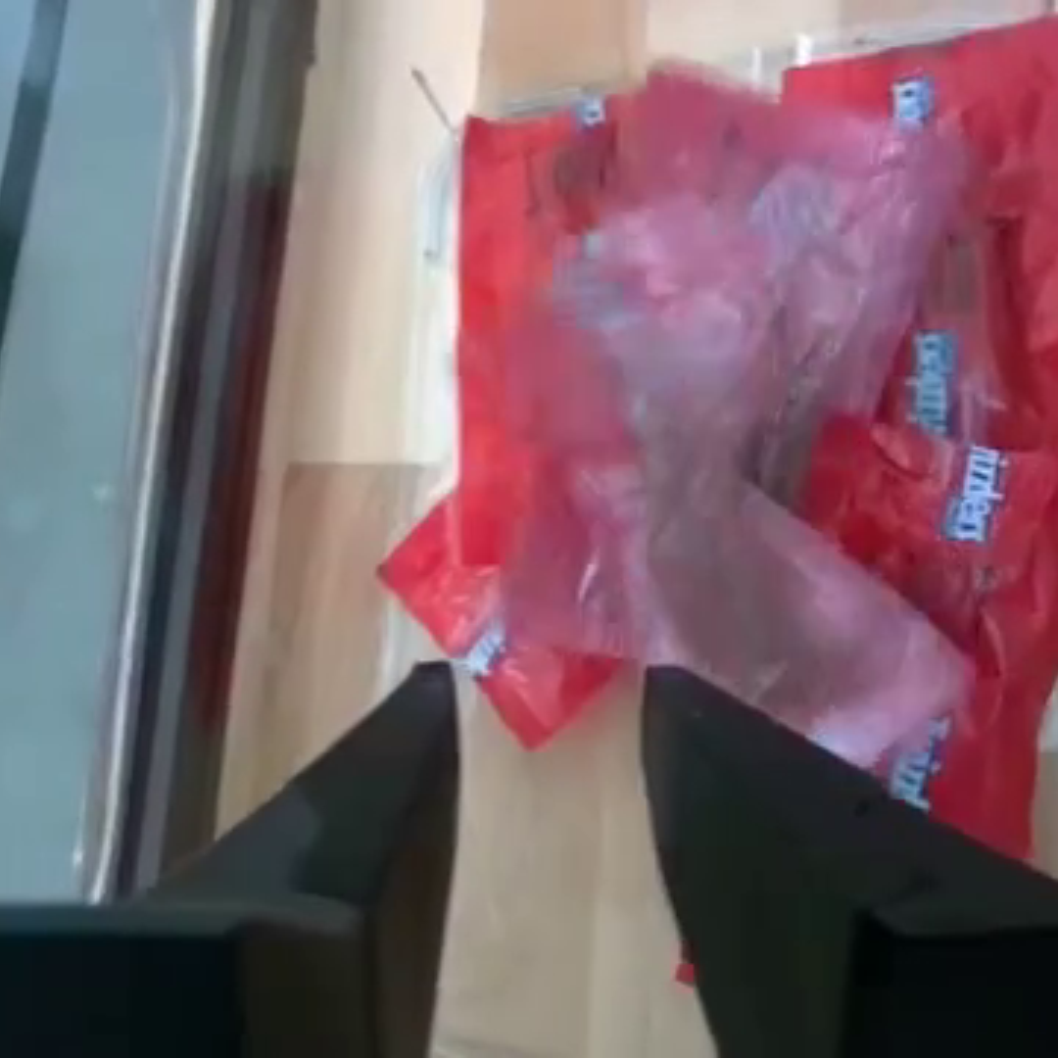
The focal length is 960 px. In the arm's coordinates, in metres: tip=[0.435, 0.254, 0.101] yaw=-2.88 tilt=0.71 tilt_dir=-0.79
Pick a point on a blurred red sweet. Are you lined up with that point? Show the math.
Blurred red sweet: pixel (724, 442)
Going straight down, the gripper lands at: (701, 738)
Offset right in the picture: about 0.012 m
Offset up in the picture: about 0.054 m
Picture right, in the arm's axes = (cos(yaw), sin(yaw)) = (cos(-2.88), sin(-2.88)) = (-0.966, -0.259)
Picture up, in the arm's axes = (-sin(yaw), cos(yaw)) = (0.259, -0.966)
Move = offset right * picture right + offset up * picture up = 0.012 * (-0.966, -0.259) + 0.054 * (0.259, -0.966) = (0.002, -0.055) m
New position = tip + move = (0.435, 0.254) + (0.002, -0.055) = (0.437, 0.199) m
Distance to move = sqrt(0.002^2 + (-0.055)^2) = 0.055 m
Lined up (within 0.02 m)? 0.055 >= 0.02, so no
